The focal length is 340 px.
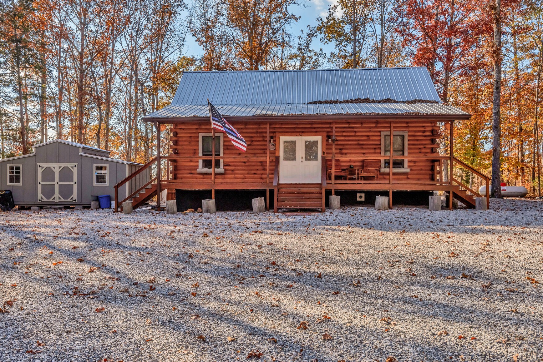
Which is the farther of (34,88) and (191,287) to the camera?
(34,88)

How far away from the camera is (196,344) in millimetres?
3017

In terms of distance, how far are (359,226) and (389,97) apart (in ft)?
26.7

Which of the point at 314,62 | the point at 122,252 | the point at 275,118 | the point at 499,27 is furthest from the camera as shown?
the point at 314,62

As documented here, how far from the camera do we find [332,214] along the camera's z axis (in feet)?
36.1

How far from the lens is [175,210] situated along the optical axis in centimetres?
1205

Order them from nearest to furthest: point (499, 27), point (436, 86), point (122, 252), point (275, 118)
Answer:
point (122, 252) < point (275, 118) < point (499, 27) < point (436, 86)

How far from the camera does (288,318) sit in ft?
11.8

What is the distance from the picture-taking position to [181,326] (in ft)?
11.1

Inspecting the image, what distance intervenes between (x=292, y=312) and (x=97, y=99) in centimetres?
2416

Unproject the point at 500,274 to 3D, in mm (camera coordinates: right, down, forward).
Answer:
(3306, 1356, 5115)

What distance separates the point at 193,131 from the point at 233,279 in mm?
10388

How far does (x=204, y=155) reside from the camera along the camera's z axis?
14.4 m

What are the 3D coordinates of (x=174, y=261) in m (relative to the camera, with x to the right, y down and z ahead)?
(-1.67, 1.38, 5.78)

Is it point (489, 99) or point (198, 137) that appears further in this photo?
point (489, 99)

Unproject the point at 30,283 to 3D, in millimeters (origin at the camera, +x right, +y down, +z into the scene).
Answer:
(-3336, 1425, 4552)

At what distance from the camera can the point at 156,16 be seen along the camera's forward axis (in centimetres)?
2378

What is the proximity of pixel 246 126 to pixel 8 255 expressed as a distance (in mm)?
9584

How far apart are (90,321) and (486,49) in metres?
23.0

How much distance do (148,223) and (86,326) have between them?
6492 millimetres

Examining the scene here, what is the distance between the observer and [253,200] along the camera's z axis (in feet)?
40.2

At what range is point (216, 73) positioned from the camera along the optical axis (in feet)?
57.1

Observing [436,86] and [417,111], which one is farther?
[436,86]
